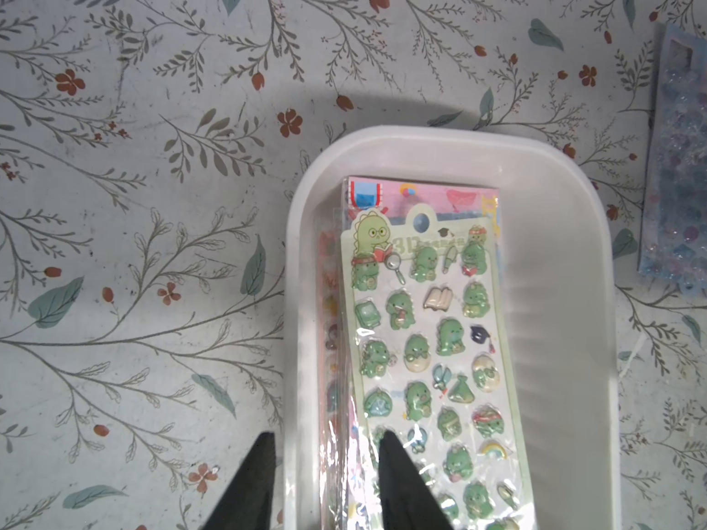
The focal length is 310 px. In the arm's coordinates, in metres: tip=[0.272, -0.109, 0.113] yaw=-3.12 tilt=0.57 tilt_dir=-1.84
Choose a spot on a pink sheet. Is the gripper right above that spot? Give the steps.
Pink sheet: pixel (423, 195)
Where the gripper would land: (296, 372)
Gap right in the picture ≈ 0.067 m
Gap up in the picture ≈ 0.097 m
Picture right, in the arm's axes = (cos(yaw), sin(yaw)) = (cos(-3.12), sin(-3.12)) = (-1.000, -0.022)
Picture up, in the arm's axes = (-sin(yaw), cos(yaw)) = (0.022, -1.000)
Move = gap right × picture right + gap up × picture up = 0.067 × (-1.000, -0.022) + 0.097 × (0.022, -1.000) = (-0.065, -0.098) m
Target = tip + move = (0.272, -0.109) + (-0.065, -0.098) = (0.207, -0.207) m
Length of the move = √((-0.065)² + (-0.098)²) = 0.118 m
Lined up (within 0.02 m)? 0.118 ≥ 0.02, so no
